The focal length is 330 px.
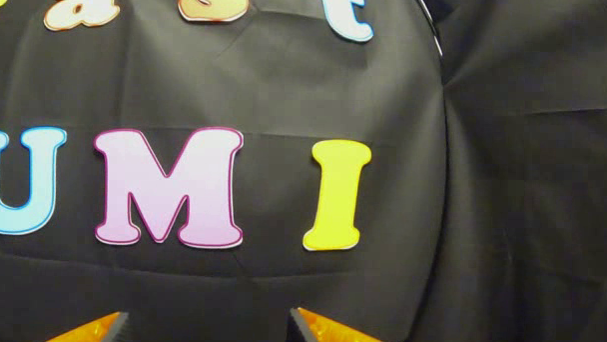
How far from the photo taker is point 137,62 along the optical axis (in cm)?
71.8

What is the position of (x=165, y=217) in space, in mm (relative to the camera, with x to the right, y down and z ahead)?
(-318, 125, 705)

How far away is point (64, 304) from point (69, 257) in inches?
6.07

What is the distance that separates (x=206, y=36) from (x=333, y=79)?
1.214ft

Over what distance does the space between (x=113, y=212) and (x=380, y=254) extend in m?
0.695

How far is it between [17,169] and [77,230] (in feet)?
0.825

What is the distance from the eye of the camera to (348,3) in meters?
0.940

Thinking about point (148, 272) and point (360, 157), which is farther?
point (360, 157)

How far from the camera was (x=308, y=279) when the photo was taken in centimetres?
78.6

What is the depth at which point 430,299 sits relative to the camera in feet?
2.790

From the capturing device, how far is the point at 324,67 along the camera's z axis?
2.880 feet

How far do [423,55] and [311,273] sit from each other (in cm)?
82.4

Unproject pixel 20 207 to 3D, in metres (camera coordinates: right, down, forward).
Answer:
(-0.693, 0.101, 0.586)

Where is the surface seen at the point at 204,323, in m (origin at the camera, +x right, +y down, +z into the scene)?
(-0.224, 0.434, 0.702)

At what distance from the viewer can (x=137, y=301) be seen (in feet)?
2.172

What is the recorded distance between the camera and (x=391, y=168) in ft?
2.880

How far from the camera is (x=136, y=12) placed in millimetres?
720

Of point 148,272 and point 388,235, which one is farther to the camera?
point 388,235

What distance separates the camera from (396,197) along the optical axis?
86.8 cm

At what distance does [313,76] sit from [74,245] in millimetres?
804

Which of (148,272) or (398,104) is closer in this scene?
(148,272)
